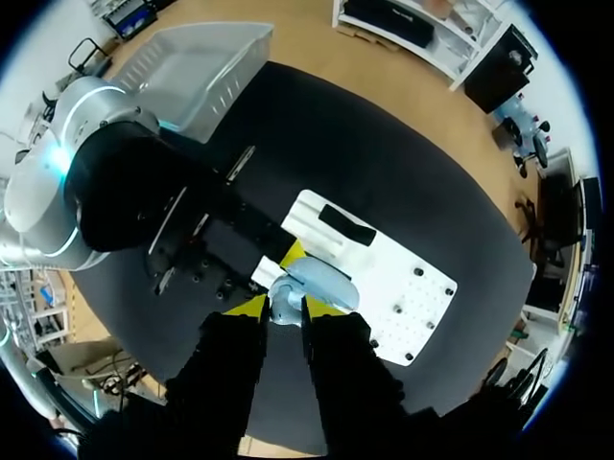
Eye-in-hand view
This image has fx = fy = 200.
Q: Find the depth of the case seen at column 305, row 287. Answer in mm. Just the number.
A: 116
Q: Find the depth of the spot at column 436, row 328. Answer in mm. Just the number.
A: 242
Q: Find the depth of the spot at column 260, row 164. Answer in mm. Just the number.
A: 267
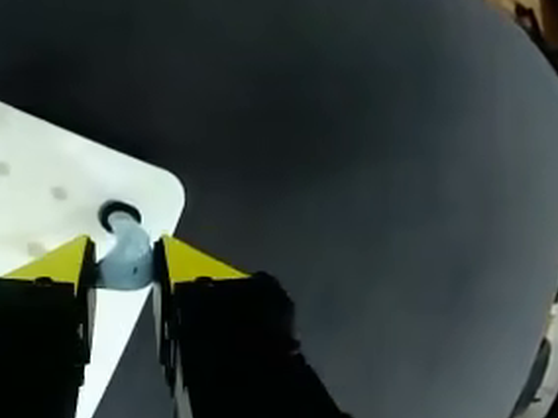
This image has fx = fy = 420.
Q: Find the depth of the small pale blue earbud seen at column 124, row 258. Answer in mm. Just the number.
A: 100
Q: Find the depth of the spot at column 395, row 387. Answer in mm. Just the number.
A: 212
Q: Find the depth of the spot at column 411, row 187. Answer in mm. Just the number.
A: 202
